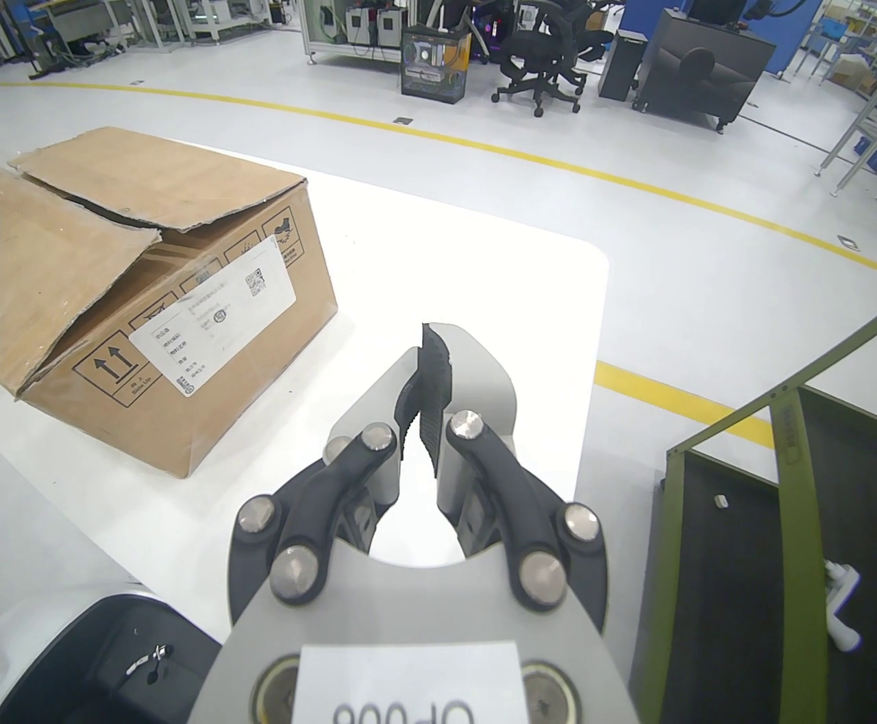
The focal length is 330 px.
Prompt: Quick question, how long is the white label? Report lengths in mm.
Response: 129

